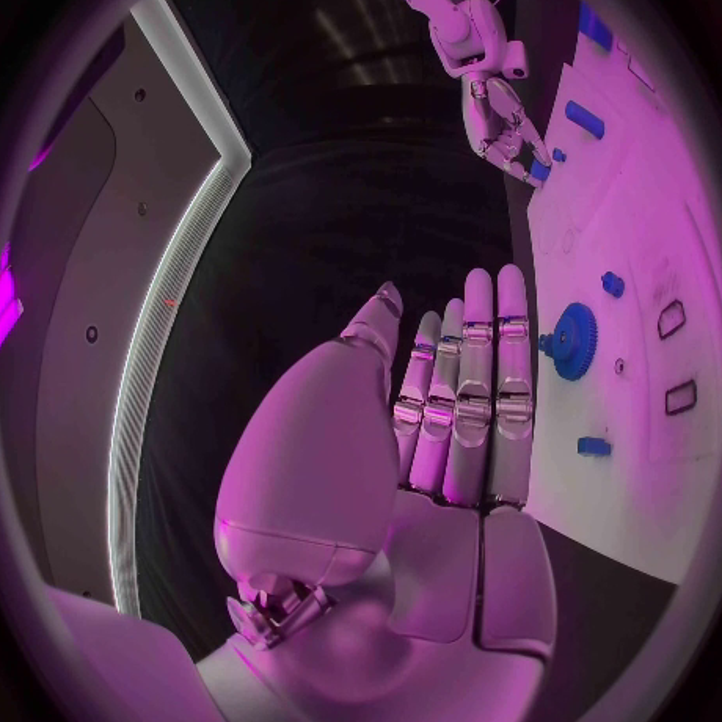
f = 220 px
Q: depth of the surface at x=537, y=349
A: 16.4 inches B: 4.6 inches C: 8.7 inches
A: C
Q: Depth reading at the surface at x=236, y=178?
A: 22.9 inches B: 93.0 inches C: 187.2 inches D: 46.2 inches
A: D
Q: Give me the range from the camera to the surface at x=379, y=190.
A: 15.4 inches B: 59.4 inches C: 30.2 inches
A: C
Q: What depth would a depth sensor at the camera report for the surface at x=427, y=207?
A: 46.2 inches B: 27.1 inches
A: B
